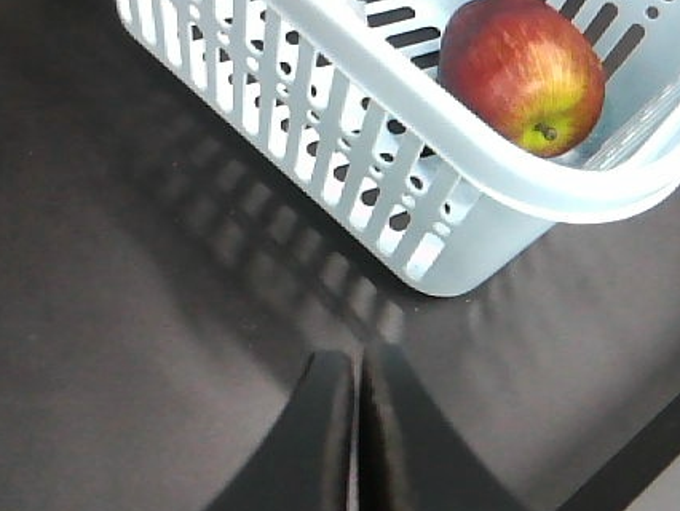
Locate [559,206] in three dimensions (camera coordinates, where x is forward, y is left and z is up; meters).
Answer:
(0.220, -0.062, 0.014)

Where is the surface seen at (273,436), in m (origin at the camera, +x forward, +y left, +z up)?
(0.090, 0.007, -0.020)

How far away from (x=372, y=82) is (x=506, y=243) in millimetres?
93

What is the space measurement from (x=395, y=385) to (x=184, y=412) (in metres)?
0.230

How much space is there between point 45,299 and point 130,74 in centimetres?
12.1

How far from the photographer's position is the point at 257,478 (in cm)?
8.2

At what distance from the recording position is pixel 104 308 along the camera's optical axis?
330mm

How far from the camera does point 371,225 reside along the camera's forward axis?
33.0 cm

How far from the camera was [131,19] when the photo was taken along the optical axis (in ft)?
1.199

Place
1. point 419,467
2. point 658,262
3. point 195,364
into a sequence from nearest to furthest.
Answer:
point 419,467
point 195,364
point 658,262

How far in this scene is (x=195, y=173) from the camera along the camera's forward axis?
0.365 m

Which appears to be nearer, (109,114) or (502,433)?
(502,433)

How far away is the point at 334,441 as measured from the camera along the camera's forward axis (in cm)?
9.0

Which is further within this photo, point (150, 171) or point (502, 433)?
point (150, 171)

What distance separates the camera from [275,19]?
26.6 cm

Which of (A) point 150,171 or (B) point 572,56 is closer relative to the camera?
(B) point 572,56

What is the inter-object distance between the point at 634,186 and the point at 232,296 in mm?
181

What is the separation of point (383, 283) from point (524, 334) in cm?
6.8

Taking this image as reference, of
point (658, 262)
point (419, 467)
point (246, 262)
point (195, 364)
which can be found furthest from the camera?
point (658, 262)

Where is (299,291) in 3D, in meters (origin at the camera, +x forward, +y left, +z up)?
(0.350, 0.018, -0.016)

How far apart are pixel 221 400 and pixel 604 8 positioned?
0.267 meters

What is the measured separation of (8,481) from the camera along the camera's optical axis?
0.294m

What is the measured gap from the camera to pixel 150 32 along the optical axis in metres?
0.367
